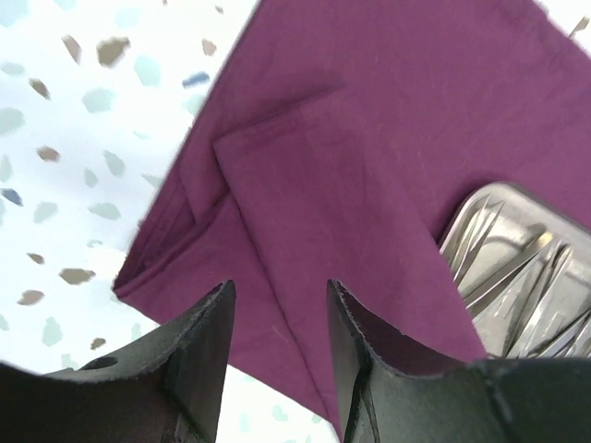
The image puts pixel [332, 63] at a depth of 22.5 cm.
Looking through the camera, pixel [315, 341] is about 26.2 cm away.
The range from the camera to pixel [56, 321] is 22.3 cm.
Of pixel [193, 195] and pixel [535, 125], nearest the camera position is pixel [193, 195].
